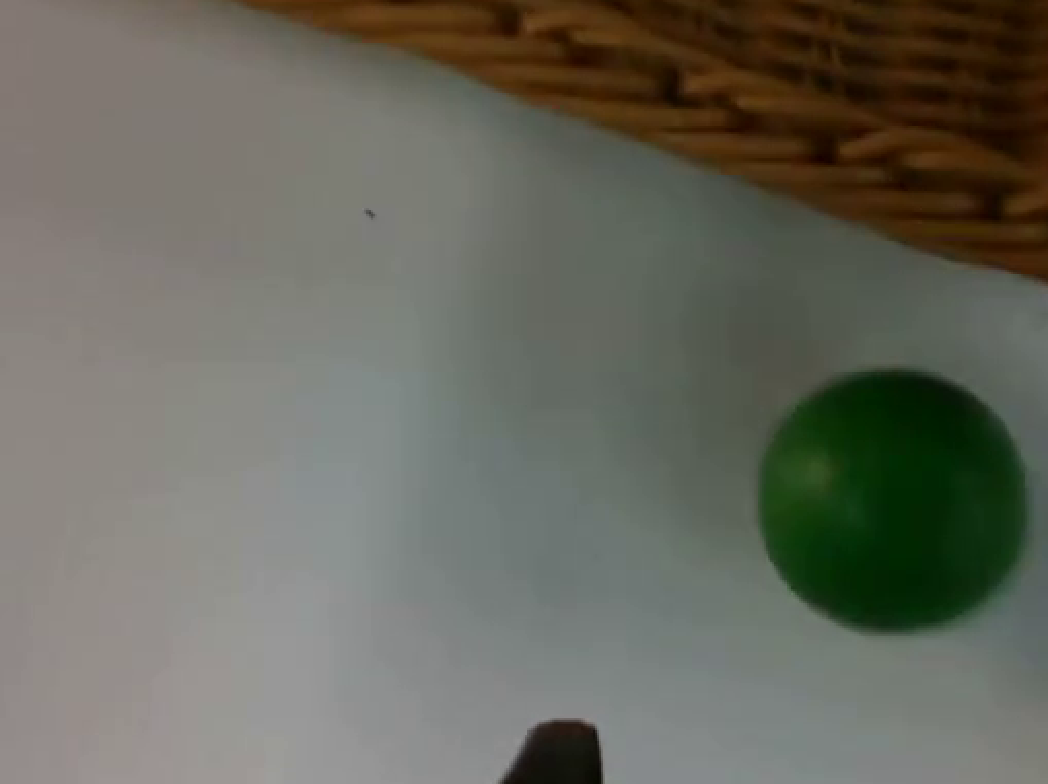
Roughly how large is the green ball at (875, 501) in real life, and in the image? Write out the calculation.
Actual size ≈ 4.3 cm
Opposite edges: (760, 501), (1026, 501)
Apparent size = 1026 - 760 = 266 px
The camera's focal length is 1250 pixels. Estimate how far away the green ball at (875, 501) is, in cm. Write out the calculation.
Depth = focal length * actual size / apparent size = 1250 * 4.3 / 266 = 20.2 cm
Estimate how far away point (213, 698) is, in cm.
22.5
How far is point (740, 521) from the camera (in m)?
0.229
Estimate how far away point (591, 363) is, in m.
0.232
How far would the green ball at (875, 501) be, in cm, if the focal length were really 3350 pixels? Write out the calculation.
Depth = focal length * actual size / apparent size = 3350 * 4.3 / 266 = 54.2 cm
